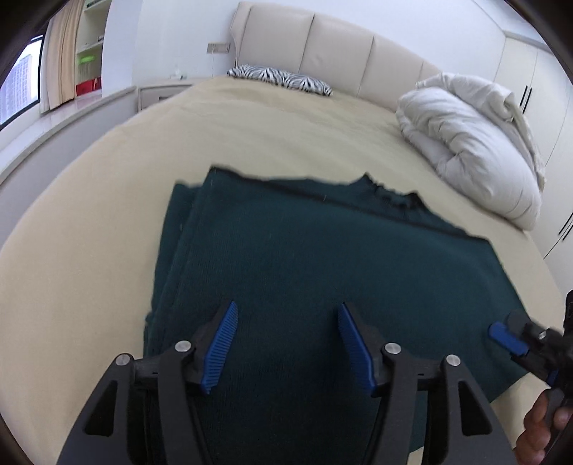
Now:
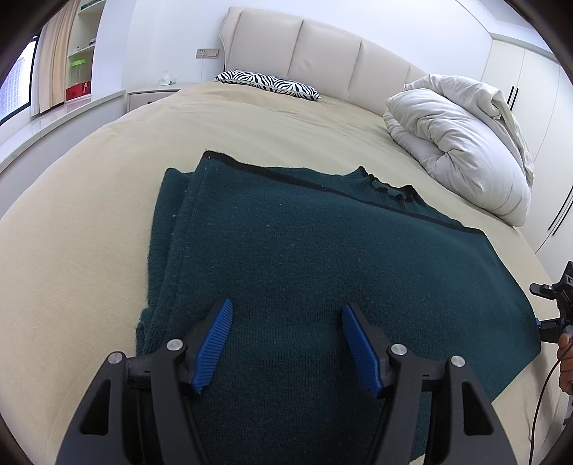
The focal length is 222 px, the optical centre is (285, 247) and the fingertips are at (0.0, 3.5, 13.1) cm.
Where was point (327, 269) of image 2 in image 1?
[326, 277]
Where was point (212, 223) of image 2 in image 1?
[216, 233]
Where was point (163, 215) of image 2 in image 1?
[171, 226]
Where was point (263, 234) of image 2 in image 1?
[265, 244]
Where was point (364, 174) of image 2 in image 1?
[369, 182]
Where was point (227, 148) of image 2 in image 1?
[234, 157]
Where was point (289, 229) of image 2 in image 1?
[290, 239]
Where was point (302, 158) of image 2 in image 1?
[308, 164]
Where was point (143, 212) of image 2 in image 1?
[152, 223]
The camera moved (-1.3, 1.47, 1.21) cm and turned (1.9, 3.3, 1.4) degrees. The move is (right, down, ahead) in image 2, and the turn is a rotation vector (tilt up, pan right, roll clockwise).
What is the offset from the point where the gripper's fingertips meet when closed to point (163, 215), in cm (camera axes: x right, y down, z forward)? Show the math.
Match in image 1: (171, 226)
Lens distortion: too large to triangulate
Depth ~ 14.1 cm
Right of the camera ~ -8.8 cm
Down from the camera ~ -2.3 cm
Offset = (right, down, depth) - fingertips = (-8.8, -2.3, 14.1) - (0.0, 3.5, 13.1) = (-8.8, -5.8, 1.0) cm
Would the fingertips close on that exact spot? no
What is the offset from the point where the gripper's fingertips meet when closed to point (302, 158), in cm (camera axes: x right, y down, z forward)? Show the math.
Match in image 1: (308, 164)
Lens distortion: small
Without the rotation = (308, 164) rotated by (-1.9, -3.3, -1.4) degrees = (293, 172)
Disparity in y = 172 - 158 = 14 px
Pixels from centre = 172 - 247 = -75 px
Depth = (focal length * move down - pixels from centre * move ahead) / disparity = (222 * 1.47 - (-75) * 1.21) / 14 = (326.34 - (-90.75)) / 14 = 417.09 / 14 = 29.8 cm
Right of the camera ~ 2.4 cm
Down from the camera ~ -12.7 cm
Offset = (right, down, depth) - fingertips = (2.4, -12.7, 29.8) - (0.0, 3.5, 13.1) = (2.4, -16.2, 16.7) cm
Would the fingertips close on that exact spot? no
